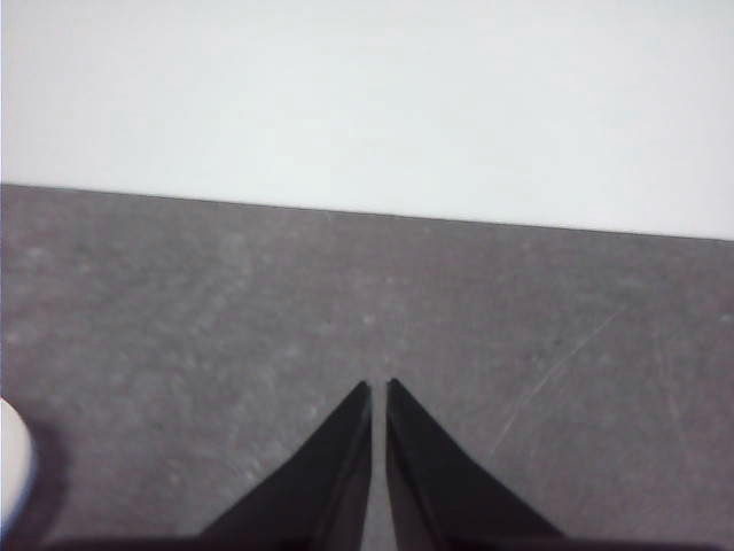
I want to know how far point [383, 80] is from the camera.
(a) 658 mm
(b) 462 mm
(a)
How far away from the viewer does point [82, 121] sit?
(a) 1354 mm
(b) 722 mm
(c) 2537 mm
(b)
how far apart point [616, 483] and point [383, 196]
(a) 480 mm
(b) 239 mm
(a)
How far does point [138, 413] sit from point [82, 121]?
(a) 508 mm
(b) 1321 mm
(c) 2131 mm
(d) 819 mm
(a)
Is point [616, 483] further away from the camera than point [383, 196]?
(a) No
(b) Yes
(a)
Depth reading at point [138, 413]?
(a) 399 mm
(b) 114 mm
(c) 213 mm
(a)
